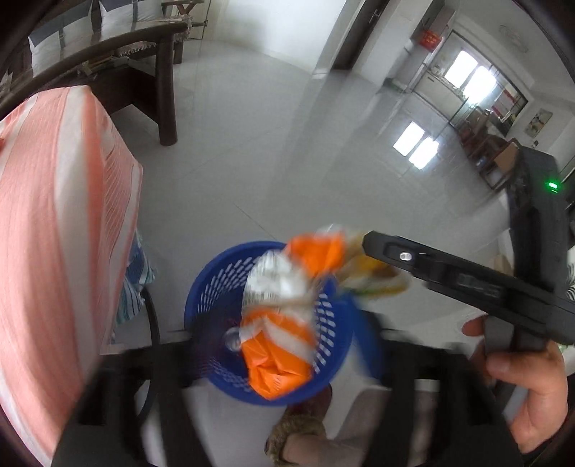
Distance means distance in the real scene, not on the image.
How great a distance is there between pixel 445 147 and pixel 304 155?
236.7 centimetres

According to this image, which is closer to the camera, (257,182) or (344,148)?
(257,182)

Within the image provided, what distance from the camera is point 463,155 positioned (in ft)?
7.805

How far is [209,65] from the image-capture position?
124.4cm

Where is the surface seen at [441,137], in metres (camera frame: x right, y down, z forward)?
(2.113, -1.428, 2.239)

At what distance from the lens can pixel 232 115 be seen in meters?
0.939

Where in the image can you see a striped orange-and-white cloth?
(54, 216)

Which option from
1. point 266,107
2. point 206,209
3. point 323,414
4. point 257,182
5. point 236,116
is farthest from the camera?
point 266,107

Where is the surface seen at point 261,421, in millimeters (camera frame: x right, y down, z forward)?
(-64, 448, 409)

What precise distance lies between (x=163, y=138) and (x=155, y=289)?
56.7 centimetres

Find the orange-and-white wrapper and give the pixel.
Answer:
[277,323]

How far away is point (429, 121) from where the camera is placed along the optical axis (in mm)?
2463

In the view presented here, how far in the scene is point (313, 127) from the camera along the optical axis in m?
1.097

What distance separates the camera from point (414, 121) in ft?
6.695

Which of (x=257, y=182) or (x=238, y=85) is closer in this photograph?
(x=257, y=182)

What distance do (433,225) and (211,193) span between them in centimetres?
112.8

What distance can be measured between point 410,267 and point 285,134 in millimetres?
1016

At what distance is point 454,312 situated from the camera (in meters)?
0.775

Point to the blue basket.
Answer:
[216,287]

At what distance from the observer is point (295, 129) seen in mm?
1032

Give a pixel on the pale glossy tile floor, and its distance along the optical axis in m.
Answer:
[252, 162], 0.809 m
